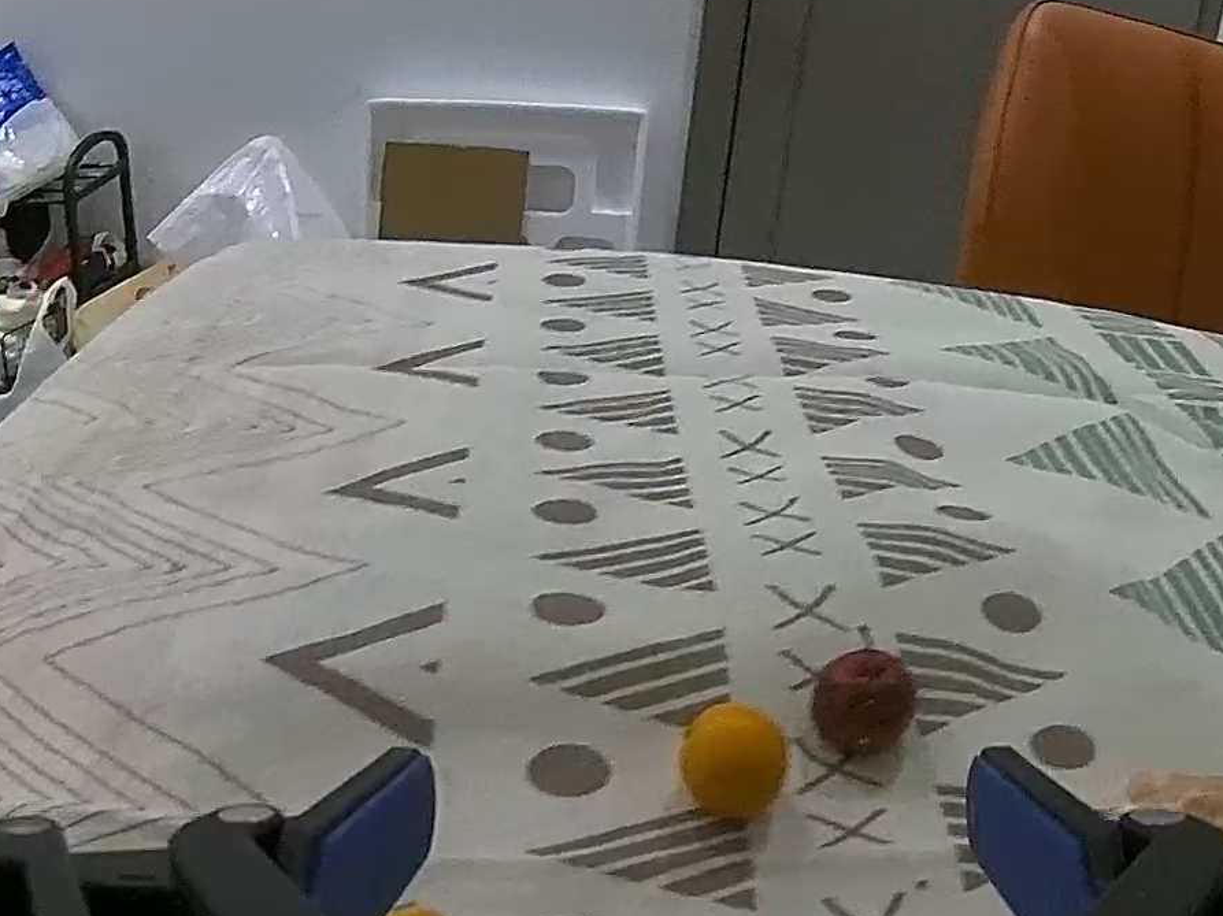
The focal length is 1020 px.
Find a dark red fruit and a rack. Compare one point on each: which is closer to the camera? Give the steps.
Dark red fruit: pixel (863, 700), depth ≈ 23.9 cm
Rack: pixel (115, 206), depth ≈ 157.0 cm
Compare the depths: 23.9 < 157.0
Closer to the camera: dark red fruit
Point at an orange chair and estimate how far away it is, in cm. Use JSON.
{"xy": [1196, 184], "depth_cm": 76.2}
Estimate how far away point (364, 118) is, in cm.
157.0
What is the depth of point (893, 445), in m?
0.367
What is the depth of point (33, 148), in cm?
137.7
